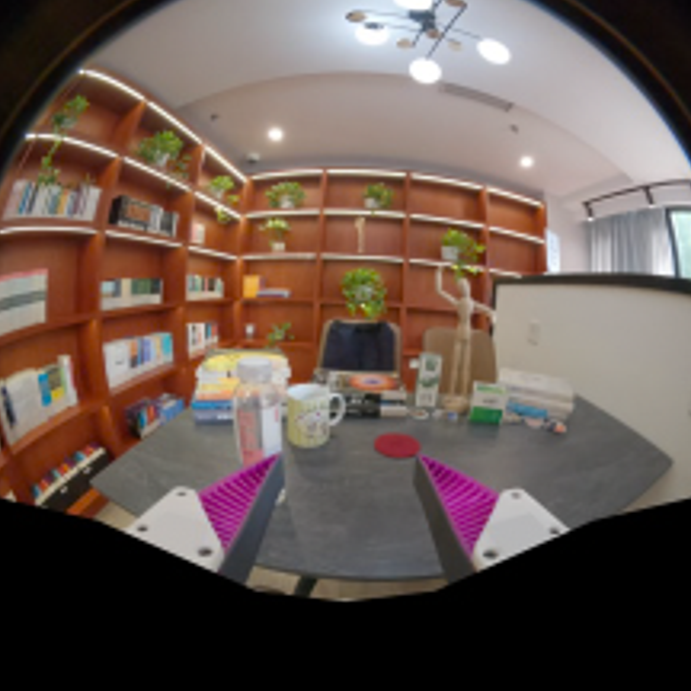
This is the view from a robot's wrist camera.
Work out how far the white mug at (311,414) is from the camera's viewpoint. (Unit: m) about 0.47 m
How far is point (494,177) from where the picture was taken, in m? about 2.23 m
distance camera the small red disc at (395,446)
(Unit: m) about 0.49 m
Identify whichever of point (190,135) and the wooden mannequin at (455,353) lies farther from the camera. point (190,135)
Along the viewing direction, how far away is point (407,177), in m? about 2.27 m
